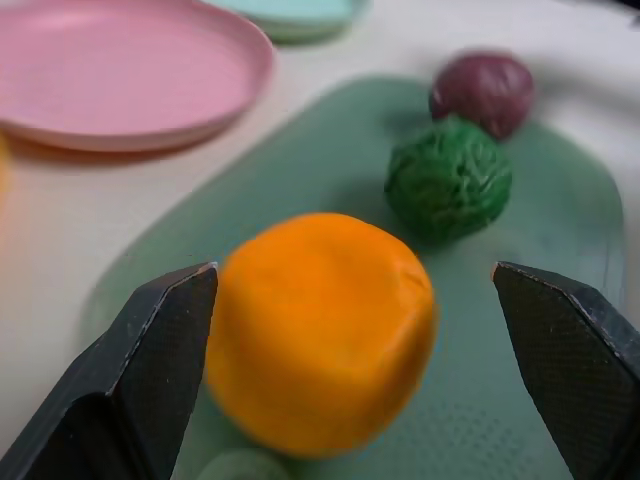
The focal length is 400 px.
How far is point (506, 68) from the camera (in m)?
0.229
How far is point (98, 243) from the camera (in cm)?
17.8
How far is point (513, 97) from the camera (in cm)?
22.7
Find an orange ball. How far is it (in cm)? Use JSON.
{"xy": [320, 331], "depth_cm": 9.3}
